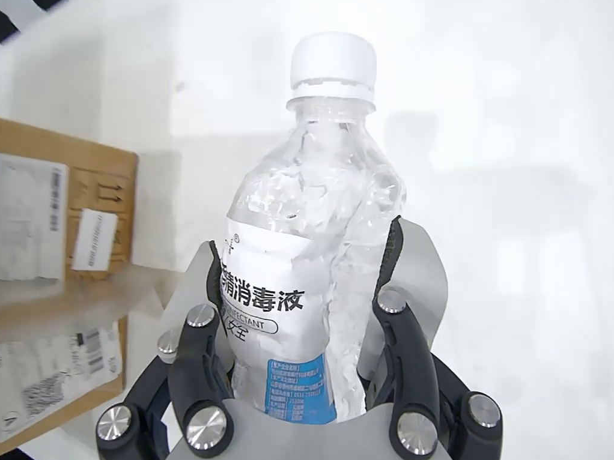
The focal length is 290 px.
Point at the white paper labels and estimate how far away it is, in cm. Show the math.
Location: (9, 219)
Edge pixels: (10, 155), (10, 280)
Size in pixels = 280 − 155 = 125 px
Actual size ≈ 8.7 cm
Distance = focal length × actual size / size in pixels = 290 × 8.7 / 125 = 20.2 cm
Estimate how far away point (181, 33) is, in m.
0.245
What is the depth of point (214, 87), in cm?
23.4
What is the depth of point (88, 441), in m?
0.312
